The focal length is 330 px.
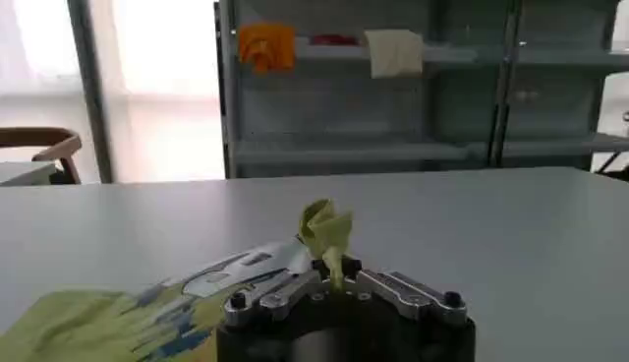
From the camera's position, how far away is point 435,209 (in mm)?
480

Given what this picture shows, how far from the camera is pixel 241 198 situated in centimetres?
52.0

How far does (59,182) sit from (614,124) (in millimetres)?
2777

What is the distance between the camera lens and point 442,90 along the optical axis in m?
1.441

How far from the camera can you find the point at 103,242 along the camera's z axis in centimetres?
37.1

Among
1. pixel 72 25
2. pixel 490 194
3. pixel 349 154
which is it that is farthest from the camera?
pixel 72 25

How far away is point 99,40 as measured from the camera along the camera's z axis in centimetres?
149.7

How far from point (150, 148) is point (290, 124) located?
2.448 feet

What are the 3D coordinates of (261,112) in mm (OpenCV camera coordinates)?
(-242, -326, 1464)

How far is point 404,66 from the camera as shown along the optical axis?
114.0cm

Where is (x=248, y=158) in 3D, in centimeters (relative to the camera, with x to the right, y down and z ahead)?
(-23.4, -9.1, 112.6)

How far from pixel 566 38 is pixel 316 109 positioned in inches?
52.98

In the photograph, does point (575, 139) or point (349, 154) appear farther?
point (575, 139)

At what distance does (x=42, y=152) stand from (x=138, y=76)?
1.856ft

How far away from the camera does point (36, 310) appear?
0.247 metres

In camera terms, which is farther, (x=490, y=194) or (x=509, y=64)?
(x=509, y=64)

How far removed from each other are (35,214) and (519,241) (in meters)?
0.636

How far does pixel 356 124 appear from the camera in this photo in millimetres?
1548

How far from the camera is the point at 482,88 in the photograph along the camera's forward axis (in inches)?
56.02

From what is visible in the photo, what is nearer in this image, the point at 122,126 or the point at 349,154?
the point at 349,154

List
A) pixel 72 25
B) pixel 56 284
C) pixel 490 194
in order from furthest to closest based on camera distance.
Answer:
pixel 72 25 → pixel 490 194 → pixel 56 284

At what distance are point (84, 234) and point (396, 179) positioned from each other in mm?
500

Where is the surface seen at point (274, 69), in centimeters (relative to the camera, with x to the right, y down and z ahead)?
(-13.5, -38.2, 107.0)
